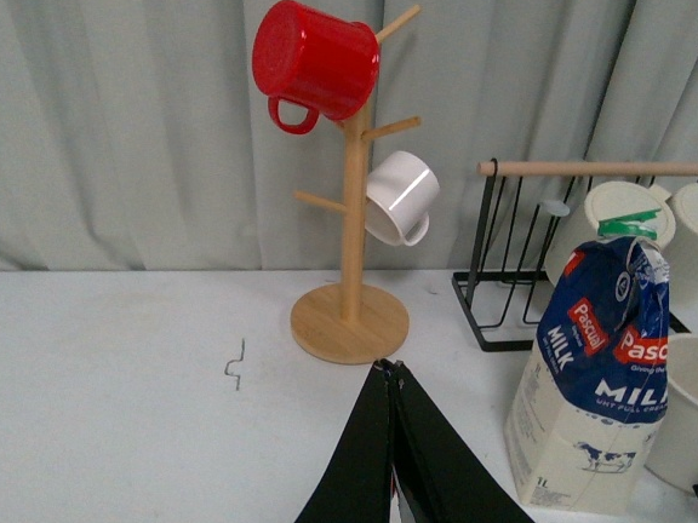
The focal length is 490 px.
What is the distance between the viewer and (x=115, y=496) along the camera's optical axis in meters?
0.345

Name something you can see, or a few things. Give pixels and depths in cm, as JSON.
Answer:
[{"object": "milk", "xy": [590, 381], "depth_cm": 27.8}, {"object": "cup", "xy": [693, 413], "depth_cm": 33.5}]

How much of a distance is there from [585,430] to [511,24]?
14.21 inches

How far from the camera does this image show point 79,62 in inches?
17.37

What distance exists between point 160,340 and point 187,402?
94 mm

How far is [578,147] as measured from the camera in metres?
0.543

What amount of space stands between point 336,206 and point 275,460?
0.217 m

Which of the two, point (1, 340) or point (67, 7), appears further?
point (1, 340)

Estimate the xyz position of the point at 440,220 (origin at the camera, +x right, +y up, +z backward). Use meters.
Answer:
(0.106, 0.047, -0.567)

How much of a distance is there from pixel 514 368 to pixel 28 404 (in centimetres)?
44.8

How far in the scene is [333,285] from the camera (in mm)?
561

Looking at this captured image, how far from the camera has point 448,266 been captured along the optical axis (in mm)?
619

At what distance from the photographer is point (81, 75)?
448 mm

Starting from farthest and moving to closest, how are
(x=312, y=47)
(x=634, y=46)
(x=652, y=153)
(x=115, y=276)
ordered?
(x=115, y=276)
(x=652, y=153)
(x=634, y=46)
(x=312, y=47)

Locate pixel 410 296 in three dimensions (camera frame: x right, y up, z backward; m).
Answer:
(0.071, -0.040, -0.570)

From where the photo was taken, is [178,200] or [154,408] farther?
[178,200]

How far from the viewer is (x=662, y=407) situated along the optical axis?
10.78 inches

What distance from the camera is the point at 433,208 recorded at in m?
0.554
